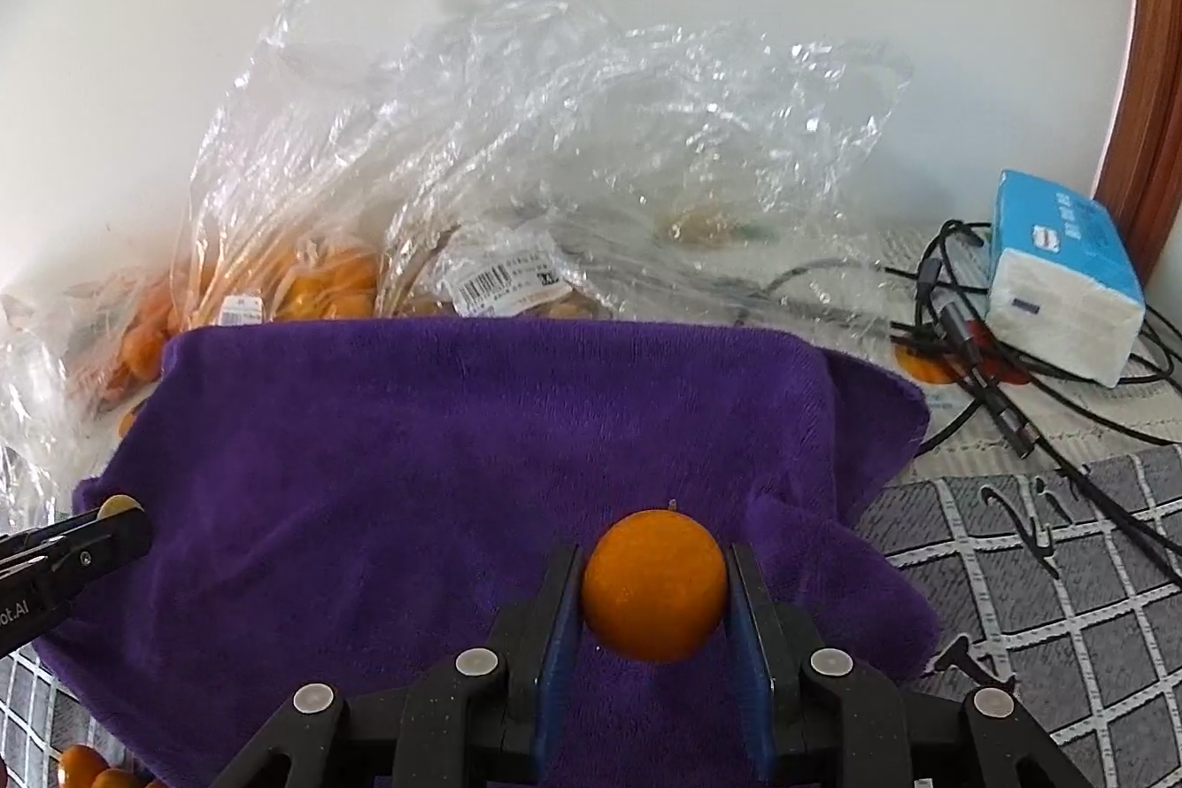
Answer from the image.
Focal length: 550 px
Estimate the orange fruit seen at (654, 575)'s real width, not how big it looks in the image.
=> 29 millimeters
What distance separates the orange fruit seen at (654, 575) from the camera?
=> 103 millimeters
